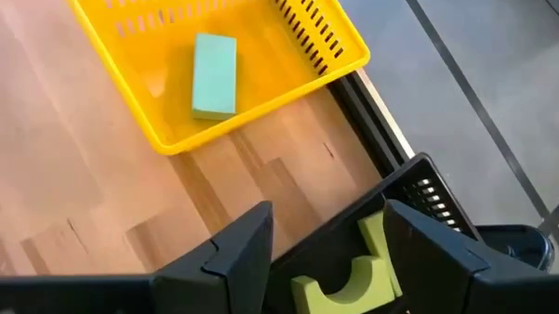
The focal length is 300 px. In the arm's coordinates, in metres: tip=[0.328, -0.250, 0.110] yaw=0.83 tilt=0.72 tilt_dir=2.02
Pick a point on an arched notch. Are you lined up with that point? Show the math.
Arched notch: at (339, 278)
Spot straight below the gripper: (266, 233)
Error right in the image: about 0.057 m
Error up in the image: about -0.030 m
Image right, in the arm's axes = (cos(yaw), sin(yaw)) = (cos(0.83), sin(0.83)) = (0.675, 0.738)
Image up, in the arm's axes = (-sin(yaw), cos(yaw)) = (-0.738, 0.675)
Move = error right * image right + error up * image up = 0.057 * (0.675, 0.738) + (-0.030) * (-0.738, 0.675) = (0.061, 0.022) m
Goal = tip + move = (0.328, -0.250) + (0.061, 0.022) = (0.389, -0.228) m
Distance to move = sqrt(0.061^2 + 0.022^2) = 0.065 m
Lined up (within 0.02 m)? 0.065 >= 0.02, so no
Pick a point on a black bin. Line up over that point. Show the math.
Black bin: at (419, 194)
Spot straight below the gripper: (266, 233)
Error right in the image: about 0.109 m
Error up in the image: about 0.031 m
Image right, in the arm's axes = (cos(yaw), sin(yaw)) = (cos(0.83), sin(0.83)) = (0.675, 0.738)
Image up, in the arm's axes = (-sin(yaw), cos(yaw)) = (-0.738, 0.675)
Move = error right * image right + error up * image up = 0.109 * (0.675, 0.738) + 0.031 * (-0.738, 0.675) = (0.051, 0.101) m
Goal = tip + move = (0.328, -0.250) + (0.051, 0.101) = (0.379, -0.149) m
Distance to move = sqrt(0.051^2 + 0.101^2) = 0.113 m
Lined up before the move (within 0.02 m)? 0.113 >= 0.02, so no
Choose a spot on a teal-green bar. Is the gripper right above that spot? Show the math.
Teal-green bar: at (214, 74)
Spot straight below the gripper: (266, 233)
Error right in the image: about -0.046 m
Error up in the image: about 0.107 m
Image right, in the arm's axes = (cos(yaw), sin(yaw)) = (cos(0.83), sin(0.83)) = (0.675, 0.738)
Image up, in the arm's axes = (-sin(yaw), cos(yaw)) = (-0.738, 0.675)
Move = error right * image right + error up * image up = -0.046 * (0.675, 0.738) + 0.107 * (-0.738, 0.675) = (-0.110, 0.038) m
Goal = tip + move = (0.328, -0.250) + (-0.110, 0.038) = (0.218, -0.212) m
Distance to move = sqrt((-0.110)^2 + 0.038^2) = 0.116 m
Lined up (within 0.02 m)? 0.116 >= 0.02, so no
